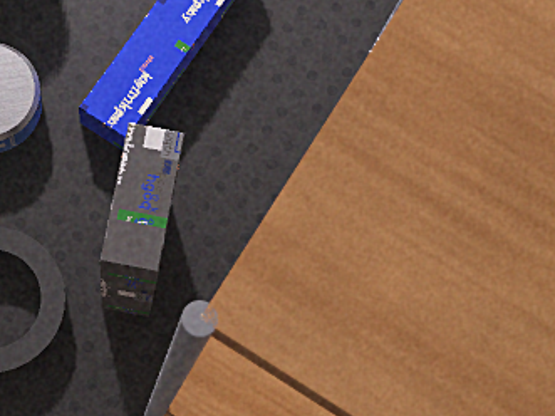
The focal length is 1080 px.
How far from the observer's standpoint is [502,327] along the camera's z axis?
316 millimetres

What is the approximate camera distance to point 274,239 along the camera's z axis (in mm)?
313

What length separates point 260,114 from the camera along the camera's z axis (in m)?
0.89

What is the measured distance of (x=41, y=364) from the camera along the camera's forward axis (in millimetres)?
810

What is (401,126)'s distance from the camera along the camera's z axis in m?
0.33

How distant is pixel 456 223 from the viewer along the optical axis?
32.3cm

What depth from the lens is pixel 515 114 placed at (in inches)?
13.19
